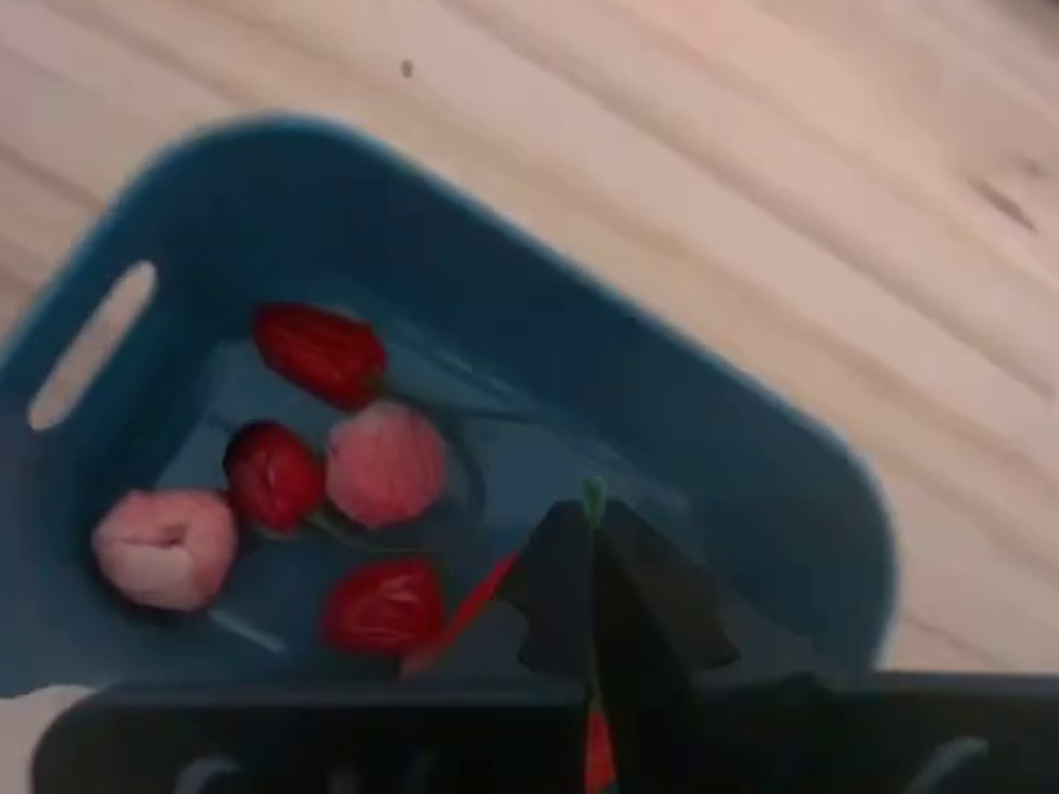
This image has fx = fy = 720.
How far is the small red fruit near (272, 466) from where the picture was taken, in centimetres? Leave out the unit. 14.9
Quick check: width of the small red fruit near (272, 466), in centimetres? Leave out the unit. 2.2
